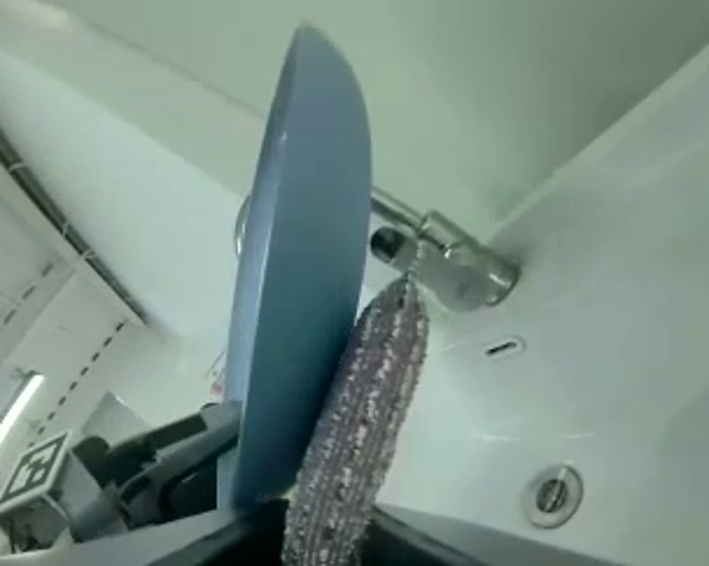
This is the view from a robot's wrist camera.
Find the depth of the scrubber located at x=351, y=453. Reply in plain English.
0.066 metres from the camera.
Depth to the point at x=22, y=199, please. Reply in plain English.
The camera is 1.510 metres from the point at x=22, y=199.
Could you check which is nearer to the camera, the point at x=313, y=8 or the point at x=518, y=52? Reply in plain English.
That's the point at x=518, y=52.
